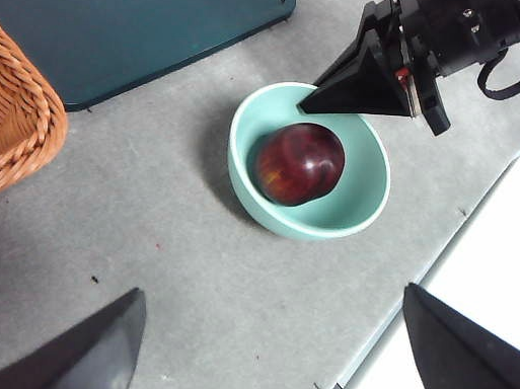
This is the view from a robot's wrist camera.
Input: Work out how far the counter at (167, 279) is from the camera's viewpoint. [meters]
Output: 0.297 m
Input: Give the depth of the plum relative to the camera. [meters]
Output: 0.312 m
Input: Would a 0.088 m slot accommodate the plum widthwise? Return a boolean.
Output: true
